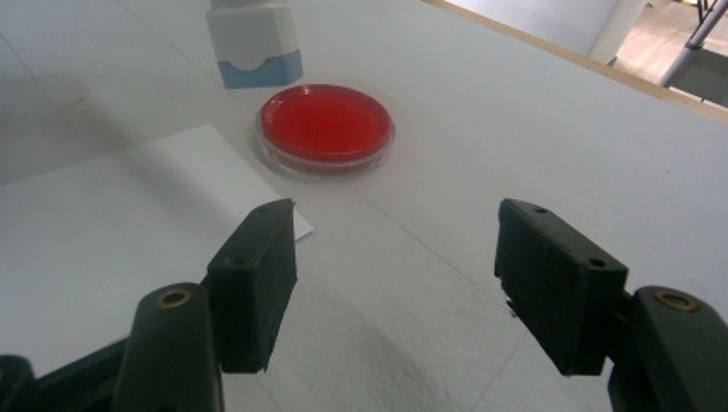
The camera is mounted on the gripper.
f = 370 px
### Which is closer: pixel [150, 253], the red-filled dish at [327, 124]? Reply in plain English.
The closer one is pixel [150, 253].

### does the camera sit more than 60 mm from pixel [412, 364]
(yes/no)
Yes.

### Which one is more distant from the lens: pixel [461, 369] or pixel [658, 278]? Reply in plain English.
Pixel [658, 278] lies farther out.

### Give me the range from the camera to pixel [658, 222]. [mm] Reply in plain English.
The depth is 208 mm.

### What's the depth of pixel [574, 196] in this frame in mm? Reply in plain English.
The camera is 215 mm from pixel [574, 196].

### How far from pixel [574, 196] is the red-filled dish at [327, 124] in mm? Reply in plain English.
They're about 149 mm apart.

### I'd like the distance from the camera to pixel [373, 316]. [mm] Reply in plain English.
147 mm from the camera.

